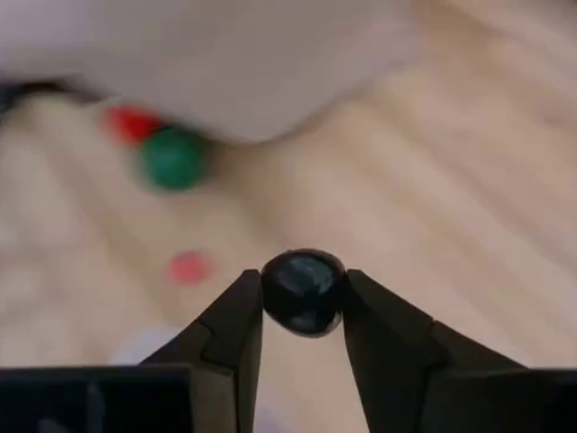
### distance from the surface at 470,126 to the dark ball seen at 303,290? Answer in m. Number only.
0.249

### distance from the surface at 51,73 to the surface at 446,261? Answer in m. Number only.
0.290

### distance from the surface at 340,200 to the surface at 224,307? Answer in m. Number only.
0.258

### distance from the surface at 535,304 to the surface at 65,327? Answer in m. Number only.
0.484

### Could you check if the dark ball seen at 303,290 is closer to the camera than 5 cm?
No.

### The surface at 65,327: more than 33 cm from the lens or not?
Yes.

